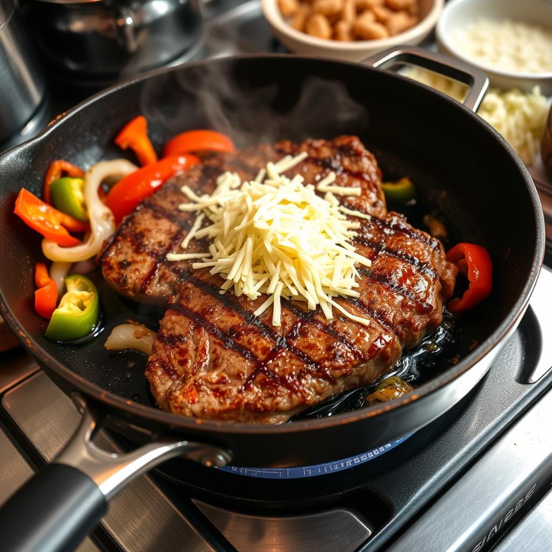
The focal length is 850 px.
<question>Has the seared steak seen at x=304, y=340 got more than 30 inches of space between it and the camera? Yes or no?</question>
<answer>No.</answer>
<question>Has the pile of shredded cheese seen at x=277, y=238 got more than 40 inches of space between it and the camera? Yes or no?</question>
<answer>No.</answer>
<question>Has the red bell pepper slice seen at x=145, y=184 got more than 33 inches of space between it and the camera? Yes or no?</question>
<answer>No.</answer>
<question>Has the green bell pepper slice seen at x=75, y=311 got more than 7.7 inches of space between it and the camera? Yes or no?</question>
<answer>Yes.</answer>
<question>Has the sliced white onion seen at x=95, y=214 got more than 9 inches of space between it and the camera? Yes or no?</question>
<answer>Yes.</answer>
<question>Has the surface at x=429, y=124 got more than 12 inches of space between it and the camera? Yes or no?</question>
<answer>Yes.</answer>
